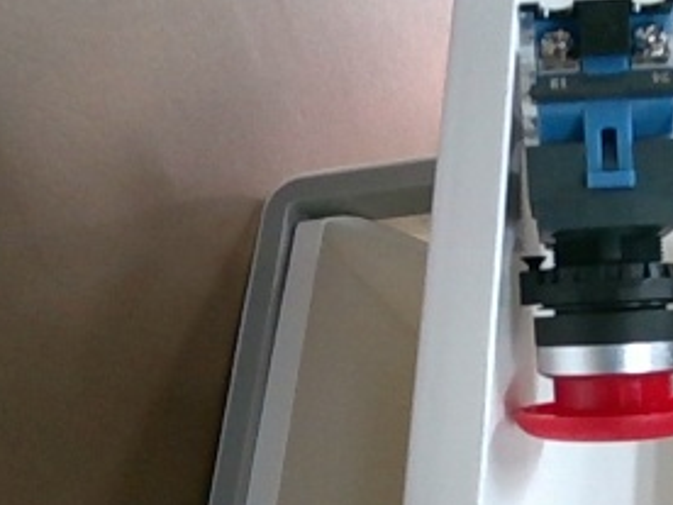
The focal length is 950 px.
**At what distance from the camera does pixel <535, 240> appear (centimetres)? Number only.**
20.6

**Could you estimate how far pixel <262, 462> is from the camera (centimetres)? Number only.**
33.3

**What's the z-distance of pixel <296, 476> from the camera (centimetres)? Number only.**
33.8

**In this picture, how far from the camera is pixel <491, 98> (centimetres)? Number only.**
15.6

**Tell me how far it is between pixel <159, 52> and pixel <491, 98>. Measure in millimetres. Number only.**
205

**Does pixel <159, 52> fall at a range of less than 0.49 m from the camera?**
Yes.

